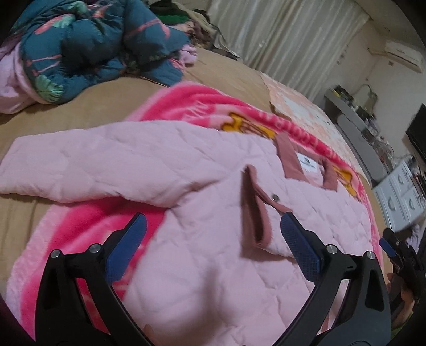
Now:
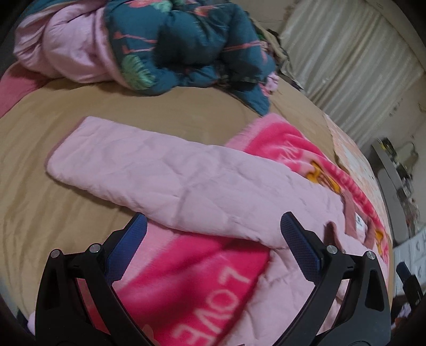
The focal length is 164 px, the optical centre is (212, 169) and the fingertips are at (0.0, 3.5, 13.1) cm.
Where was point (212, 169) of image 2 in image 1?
[94, 144]
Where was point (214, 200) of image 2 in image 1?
[85, 168]
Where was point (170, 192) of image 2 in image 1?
[58, 173]
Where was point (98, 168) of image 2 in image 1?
[19, 172]
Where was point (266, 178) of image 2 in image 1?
[145, 136]
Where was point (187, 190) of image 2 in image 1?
[68, 167]
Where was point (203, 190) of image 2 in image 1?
[79, 163]
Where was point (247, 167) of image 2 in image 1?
[125, 132]
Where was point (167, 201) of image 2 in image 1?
[55, 180]
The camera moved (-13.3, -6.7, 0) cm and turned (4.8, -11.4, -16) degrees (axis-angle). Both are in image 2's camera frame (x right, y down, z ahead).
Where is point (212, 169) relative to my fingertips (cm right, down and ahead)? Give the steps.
Same point in image 1: (94, 144)
Lens distortion: too large to triangulate
Depth ≈ 25.2 cm
Right of the camera = (x - centre x) × depth / focal length = (212 - 212) × 25.2 / 164 = 0.0 cm
Down from the camera = (y - centre y) × depth / focal length = (169 - 169) × 25.2 / 164 = 0.0 cm
From the fingertips = (right, down, depth) - fingertips = (0.0, 0.0, 25.2) - (0.0, 3.5, 13.1) = (0.0, -3.5, 12.1) cm
If I closed now, would that point be between the fingertips? no
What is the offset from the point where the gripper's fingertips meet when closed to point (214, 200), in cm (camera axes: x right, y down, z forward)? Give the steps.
Same point in image 1: (85, 168)
Lens distortion: too large to triangulate
Depth ≈ 20.5 cm
Right of the camera = (x - centre x) × depth / focal length = (214 - 212) × 20.5 / 164 = 0.2 cm
Down from the camera = (y - centre y) × depth / focal length = (200 - 169) × 20.5 / 164 = 3.9 cm
From the fingertips = (right, down, depth) - fingertips = (0.2, 3.9, 20.5) - (0.0, 3.5, 13.1) = (0.2, 0.4, 7.4) cm
If I closed now, would that point be between the fingertips? no
